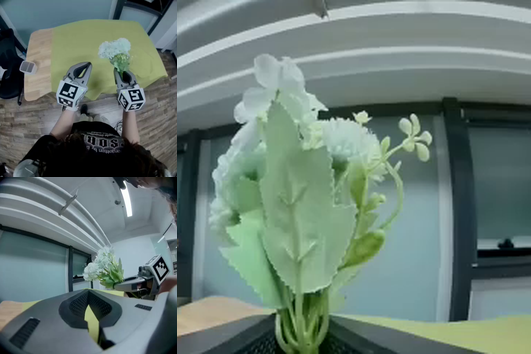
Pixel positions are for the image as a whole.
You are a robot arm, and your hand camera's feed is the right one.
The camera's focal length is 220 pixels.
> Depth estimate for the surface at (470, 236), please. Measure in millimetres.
1018
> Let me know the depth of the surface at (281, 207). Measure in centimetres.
7.8
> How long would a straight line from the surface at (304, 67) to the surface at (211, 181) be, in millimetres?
940
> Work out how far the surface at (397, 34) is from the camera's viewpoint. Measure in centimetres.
101.2
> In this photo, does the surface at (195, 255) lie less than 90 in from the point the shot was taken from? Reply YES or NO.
YES
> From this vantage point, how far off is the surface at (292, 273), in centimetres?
7.7
